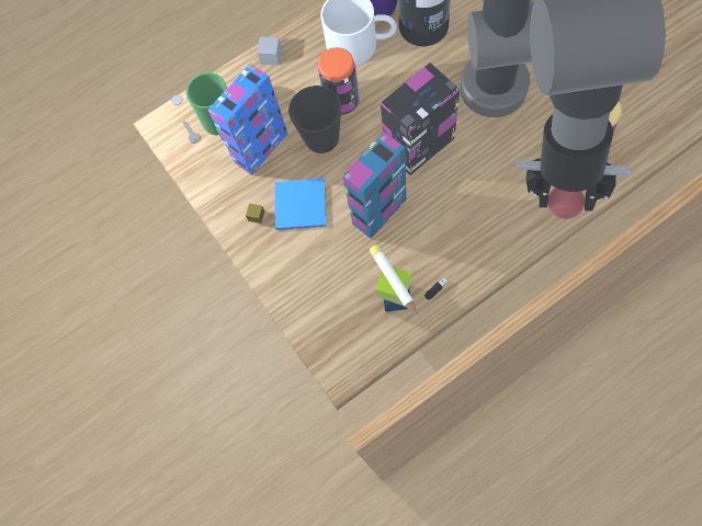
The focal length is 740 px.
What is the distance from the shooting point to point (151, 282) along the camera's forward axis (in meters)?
1.87

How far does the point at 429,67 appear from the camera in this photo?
1.10 meters

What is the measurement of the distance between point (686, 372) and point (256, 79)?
120.7cm

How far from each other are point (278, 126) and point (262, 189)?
0.347ft

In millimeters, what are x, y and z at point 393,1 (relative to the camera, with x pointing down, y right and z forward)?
(-450, 73, 1274)

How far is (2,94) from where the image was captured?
2.09m

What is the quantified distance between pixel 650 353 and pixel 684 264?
9.43 inches

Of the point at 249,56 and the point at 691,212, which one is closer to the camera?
the point at 691,212

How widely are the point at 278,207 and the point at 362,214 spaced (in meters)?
0.17

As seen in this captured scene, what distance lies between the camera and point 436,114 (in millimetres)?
1098

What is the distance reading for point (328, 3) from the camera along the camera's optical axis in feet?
4.08

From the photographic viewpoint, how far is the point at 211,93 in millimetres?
1259

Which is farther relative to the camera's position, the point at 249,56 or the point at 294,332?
the point at 249,56

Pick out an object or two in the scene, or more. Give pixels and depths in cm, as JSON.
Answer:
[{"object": "box", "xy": [249, 118], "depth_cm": 112.2}, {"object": "marker", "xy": [393, 279], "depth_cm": 106.1}, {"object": "jar", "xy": [340, 77], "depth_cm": 115.7}, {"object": "cube", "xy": [269, 50], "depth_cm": 127.8}]

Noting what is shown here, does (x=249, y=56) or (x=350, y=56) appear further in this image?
(x=249, y=56)

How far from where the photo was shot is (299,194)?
3.981 feet

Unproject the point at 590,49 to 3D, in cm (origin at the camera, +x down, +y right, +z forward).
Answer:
(-18.0, 20.2, 62.5)

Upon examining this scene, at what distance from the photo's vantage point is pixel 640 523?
160.0cm
